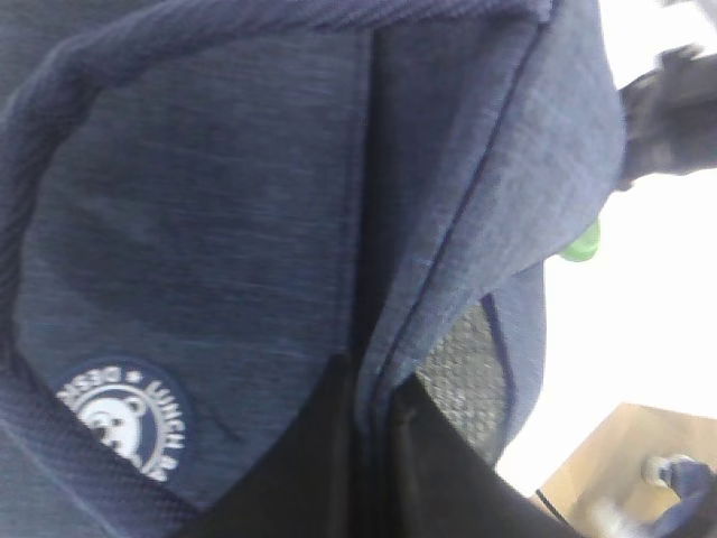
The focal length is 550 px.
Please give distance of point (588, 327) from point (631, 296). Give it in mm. My estimate is 76 mm.
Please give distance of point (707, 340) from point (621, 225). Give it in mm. My estimate is 235 mm.
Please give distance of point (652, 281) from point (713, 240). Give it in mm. My estimate is 137 mm.
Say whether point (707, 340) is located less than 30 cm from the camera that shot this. No.
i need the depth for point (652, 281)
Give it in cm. I'd estimate 59.8 cm.
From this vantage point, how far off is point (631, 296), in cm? About 57.6 cm.
